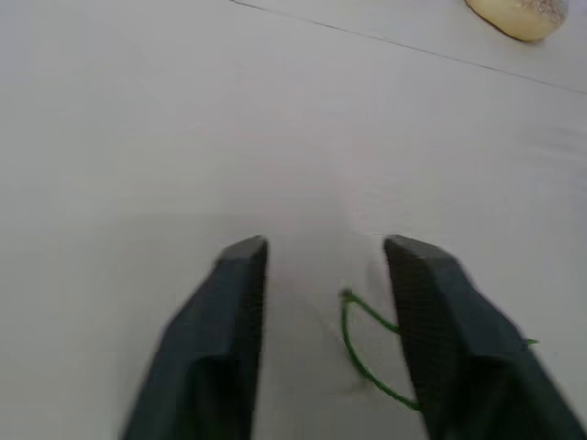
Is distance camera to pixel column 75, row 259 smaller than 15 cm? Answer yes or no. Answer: Yes.
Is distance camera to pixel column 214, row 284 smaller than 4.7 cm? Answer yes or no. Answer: No.
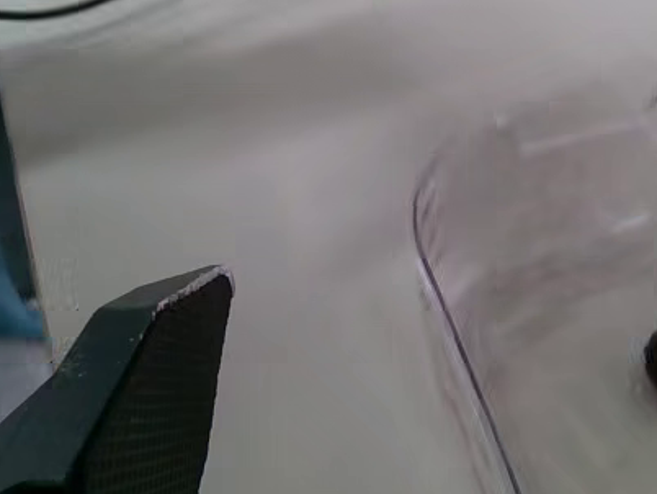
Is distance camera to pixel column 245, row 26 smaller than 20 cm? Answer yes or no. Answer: No.
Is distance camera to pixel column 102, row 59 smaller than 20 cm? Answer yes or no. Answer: No.
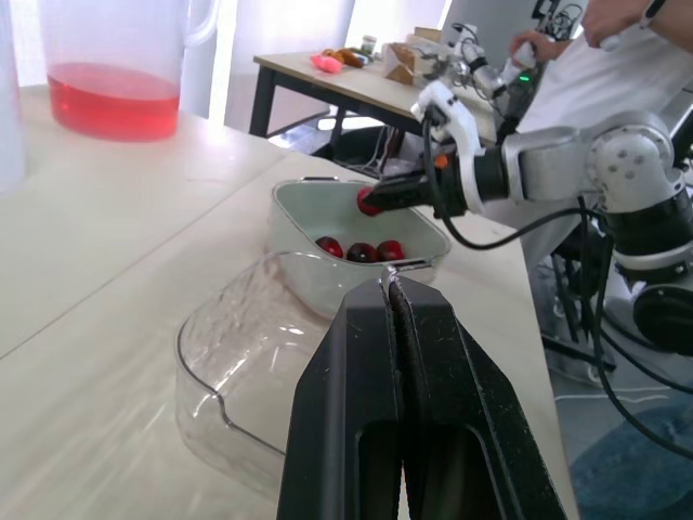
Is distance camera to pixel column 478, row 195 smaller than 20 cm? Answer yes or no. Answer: No.
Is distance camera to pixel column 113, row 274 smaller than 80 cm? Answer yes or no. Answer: Yes.
